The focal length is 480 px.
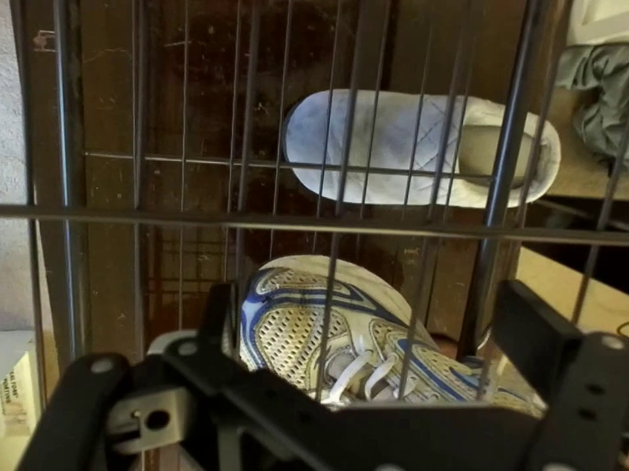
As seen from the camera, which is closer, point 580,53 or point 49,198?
point 49,198

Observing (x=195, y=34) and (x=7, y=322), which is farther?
(x=7, y=322)

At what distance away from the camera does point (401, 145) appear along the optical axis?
39.1cm

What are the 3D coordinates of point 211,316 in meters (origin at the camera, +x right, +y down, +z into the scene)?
(-0.028, 0.022, 0.129)

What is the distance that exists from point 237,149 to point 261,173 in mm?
31

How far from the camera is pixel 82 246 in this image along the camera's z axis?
43.6 centimetres

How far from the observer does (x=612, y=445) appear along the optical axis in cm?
7.9

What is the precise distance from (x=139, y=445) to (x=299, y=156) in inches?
12.86

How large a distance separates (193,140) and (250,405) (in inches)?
14.88

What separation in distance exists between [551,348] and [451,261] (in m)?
0.382

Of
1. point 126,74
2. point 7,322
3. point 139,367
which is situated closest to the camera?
point 139,367

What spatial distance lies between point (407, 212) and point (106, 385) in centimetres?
40.5

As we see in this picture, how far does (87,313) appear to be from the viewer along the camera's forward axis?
453mm

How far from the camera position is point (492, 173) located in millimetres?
427

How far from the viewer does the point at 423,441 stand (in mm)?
88

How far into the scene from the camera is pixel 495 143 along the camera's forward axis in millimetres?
447

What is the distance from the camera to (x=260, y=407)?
0.085m

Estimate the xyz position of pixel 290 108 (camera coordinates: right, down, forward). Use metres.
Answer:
(-0.022, -0.115, 0.432)

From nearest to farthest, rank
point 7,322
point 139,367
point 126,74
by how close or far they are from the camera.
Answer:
point 139,367 < point 126,74 < point 7,322

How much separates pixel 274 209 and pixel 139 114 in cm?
14.8

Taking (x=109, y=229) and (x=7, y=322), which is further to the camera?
(x=7, y=322)

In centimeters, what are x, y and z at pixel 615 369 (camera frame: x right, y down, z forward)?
(6.3, 2.8, 10.6)

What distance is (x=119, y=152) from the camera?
41.7 cm
